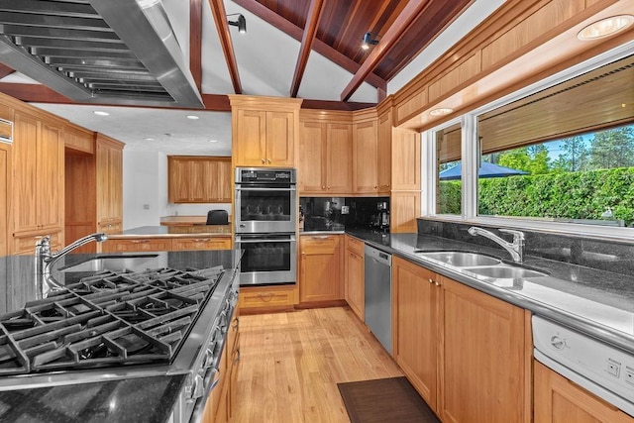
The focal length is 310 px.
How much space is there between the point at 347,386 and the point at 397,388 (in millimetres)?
335

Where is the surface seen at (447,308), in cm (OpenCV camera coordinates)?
(67, 50, 162)

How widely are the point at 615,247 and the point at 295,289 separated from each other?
8.96 ft

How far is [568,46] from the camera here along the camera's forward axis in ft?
5.09

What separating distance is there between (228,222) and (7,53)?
16.3ft

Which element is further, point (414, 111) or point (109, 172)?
point (109, 172)

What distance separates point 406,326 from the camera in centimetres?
209

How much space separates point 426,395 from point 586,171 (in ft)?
5.17

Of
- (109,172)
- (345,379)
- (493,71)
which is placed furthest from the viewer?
(109,172)

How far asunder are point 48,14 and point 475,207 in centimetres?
279

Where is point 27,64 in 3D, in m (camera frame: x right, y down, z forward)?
(-1.03, -0.52, 1.12)

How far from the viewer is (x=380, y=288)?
2520mm

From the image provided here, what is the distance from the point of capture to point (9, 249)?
3287mm

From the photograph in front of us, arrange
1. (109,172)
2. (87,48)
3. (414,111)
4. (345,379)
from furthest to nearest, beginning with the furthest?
(109,172) → (414,111) → (345,379) → (87,48)

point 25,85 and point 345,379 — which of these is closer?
point 345,379

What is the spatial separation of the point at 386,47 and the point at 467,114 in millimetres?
943

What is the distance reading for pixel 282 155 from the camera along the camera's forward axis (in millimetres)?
3527

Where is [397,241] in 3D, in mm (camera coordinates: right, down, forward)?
(683, 251, 2664)

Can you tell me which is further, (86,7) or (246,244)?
(246,244)

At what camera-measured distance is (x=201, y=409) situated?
0.75m

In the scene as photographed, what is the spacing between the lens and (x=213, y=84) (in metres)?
3.78

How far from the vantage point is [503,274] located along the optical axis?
70.7 inches

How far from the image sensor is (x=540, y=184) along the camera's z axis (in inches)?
82.4
